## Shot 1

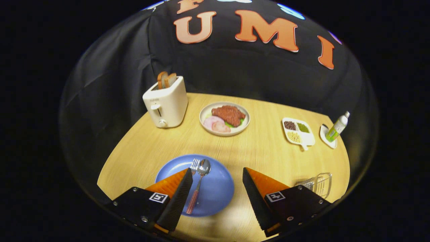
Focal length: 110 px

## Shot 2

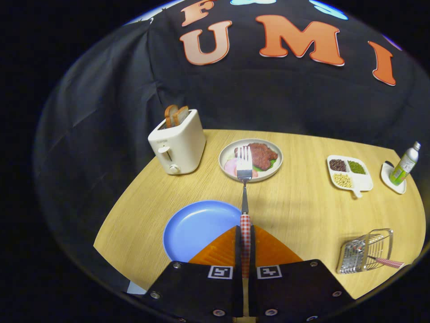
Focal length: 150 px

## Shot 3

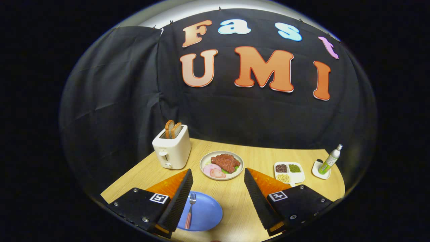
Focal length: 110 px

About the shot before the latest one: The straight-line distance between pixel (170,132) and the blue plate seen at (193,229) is 287 millimeters.
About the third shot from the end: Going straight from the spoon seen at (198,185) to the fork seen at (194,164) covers 71 millimeters.
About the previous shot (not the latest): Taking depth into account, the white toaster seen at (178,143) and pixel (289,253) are 382 millimeters apart.
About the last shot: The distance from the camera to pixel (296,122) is 582 millimeters.
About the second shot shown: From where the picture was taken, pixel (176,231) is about 298 millimeters away.
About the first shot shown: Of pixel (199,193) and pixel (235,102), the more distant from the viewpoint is pixel (235,102).
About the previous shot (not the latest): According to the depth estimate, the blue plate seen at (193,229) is 302 millimeters from the camera.
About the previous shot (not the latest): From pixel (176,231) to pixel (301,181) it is 358 millimeters.
